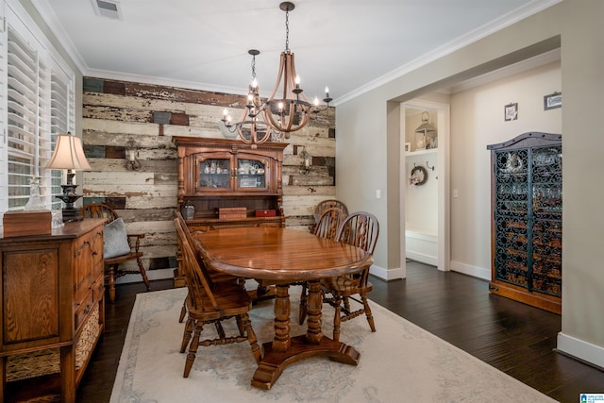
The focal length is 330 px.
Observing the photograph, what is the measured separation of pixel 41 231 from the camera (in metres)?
1.74

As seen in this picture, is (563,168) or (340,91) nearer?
(563,168)

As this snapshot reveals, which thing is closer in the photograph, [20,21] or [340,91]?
[20,21]

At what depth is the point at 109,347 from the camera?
2.46 meters

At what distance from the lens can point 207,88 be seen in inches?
180

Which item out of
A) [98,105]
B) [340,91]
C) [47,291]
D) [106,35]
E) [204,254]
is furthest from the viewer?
[340,91]

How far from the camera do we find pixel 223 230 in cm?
342

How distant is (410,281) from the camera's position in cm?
421

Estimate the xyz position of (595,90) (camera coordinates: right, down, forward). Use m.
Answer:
(1.92, -0.73, 2.18)

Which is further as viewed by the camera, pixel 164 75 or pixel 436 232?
pixel 436 232

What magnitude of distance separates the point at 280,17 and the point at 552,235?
3.22m

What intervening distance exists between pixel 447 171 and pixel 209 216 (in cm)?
340

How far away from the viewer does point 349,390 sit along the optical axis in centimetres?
191

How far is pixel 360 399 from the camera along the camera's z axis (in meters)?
1.82

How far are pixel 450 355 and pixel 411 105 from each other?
319cm

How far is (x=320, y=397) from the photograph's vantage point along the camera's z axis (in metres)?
1.84

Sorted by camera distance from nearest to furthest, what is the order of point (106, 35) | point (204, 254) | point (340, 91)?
point (204, 254) < point (106, 35) < point (340, 91)

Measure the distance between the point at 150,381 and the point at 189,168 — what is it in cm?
269

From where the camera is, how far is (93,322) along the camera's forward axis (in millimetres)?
2406

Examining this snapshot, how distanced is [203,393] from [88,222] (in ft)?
4.67

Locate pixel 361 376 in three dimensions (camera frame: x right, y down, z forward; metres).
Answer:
(0.37, 1.08, 2.05)

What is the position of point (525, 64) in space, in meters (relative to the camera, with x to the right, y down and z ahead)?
(2.49, -1.53, 3.71)

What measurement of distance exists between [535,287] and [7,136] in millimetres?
4496
